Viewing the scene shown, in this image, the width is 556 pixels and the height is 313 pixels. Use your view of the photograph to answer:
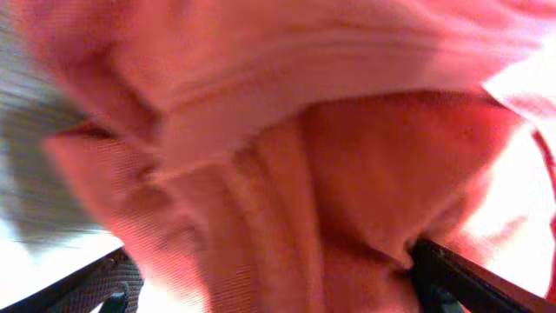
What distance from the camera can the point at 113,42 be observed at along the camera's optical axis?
0.274 ft

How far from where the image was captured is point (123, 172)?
8.9 centimetres

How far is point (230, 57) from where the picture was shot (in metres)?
0.08

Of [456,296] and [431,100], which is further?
[431,100]

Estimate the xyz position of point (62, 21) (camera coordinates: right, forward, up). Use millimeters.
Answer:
(-61, 78, 38)

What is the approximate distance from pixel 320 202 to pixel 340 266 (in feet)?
0.07

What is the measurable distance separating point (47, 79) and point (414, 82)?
114 mm

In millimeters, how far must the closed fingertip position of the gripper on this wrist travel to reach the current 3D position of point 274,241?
12

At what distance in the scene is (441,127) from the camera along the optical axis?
0.309 ft

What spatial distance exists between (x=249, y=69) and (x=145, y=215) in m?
0.06

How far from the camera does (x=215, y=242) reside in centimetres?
8.8

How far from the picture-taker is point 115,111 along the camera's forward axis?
0.283 ft

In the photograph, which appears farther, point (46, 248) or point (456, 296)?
point (46, 248)

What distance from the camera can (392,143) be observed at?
0.09m

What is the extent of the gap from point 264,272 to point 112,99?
2.79 inches

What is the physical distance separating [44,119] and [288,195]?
79 mm

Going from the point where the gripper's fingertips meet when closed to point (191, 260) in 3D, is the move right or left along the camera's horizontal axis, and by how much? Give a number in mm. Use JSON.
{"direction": "left", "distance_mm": 27}

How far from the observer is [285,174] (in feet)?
0.29

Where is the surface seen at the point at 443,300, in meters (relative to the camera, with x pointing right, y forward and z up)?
(0.047, 0.080, -0.041)

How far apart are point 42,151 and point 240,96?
0.07 m

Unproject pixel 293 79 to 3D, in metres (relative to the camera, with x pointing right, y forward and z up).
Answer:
(0.004, 0.084, 0.023)

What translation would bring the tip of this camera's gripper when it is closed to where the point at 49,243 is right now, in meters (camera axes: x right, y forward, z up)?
(-0.079, 0.002, 0.004)

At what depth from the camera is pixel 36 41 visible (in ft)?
0.26
